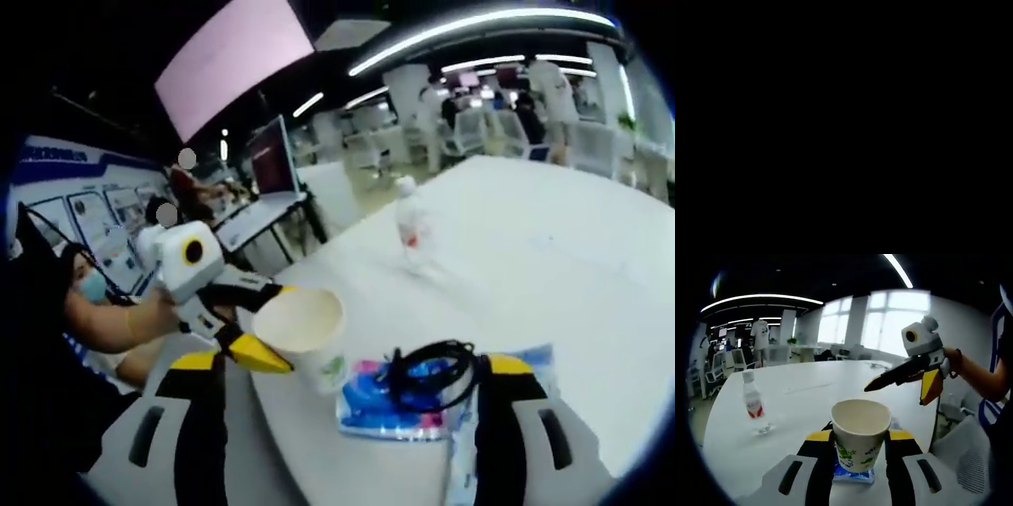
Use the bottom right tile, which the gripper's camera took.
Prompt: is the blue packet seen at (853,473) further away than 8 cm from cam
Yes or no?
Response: yes

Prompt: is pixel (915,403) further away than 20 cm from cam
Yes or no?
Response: yes

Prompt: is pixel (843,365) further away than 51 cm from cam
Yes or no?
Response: yes

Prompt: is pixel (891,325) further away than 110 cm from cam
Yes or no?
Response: yes

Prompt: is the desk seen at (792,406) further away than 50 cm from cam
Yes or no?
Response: no

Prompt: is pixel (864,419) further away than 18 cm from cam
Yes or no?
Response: no

